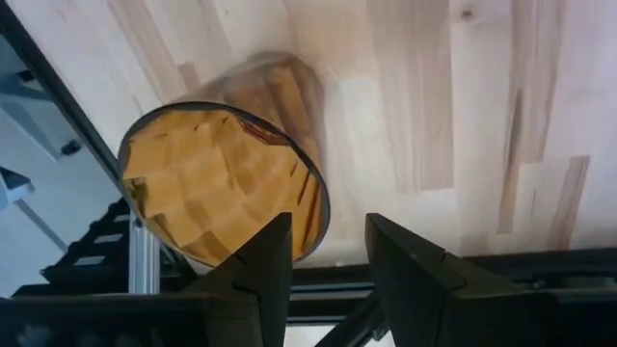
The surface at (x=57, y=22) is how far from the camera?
8.3 in.
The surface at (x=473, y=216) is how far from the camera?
10.0 in.
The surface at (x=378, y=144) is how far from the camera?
9.0 in.
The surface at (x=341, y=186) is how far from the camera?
10.1 in.
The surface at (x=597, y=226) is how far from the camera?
9.5 in.
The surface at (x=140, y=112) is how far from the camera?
9.6 in.
